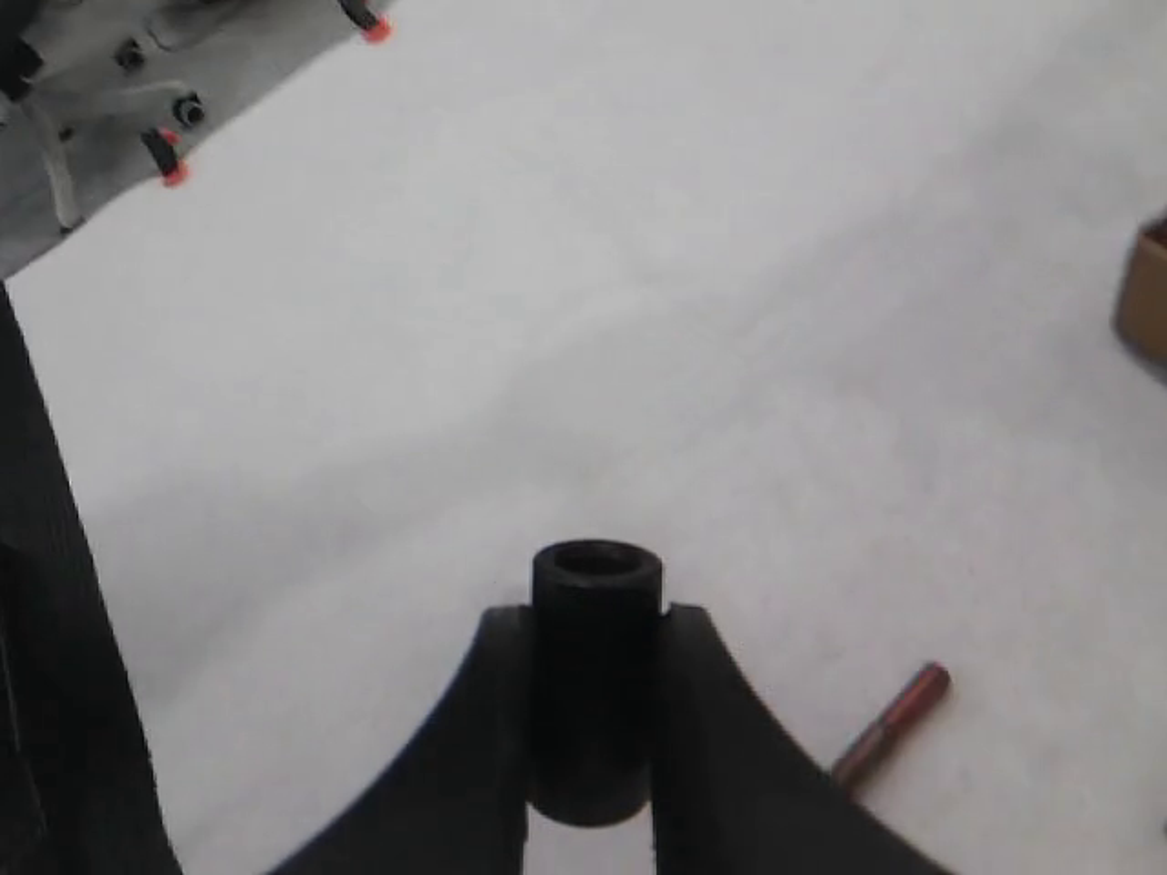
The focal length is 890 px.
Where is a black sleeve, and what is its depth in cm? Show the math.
Pixel: (597, 700)
Edge pixels: (590, 827), (598, 541)
Size in pixels = √((598 − 590)² + (827 − 541)²) = 286 px
True size ≈ 3.5 cm
Distance = focal length × true size / size in pixels = 890 × 3.5 / 286 = 10.9 cm
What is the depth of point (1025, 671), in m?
0.30
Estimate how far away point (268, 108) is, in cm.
60.4
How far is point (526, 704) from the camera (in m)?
0.09
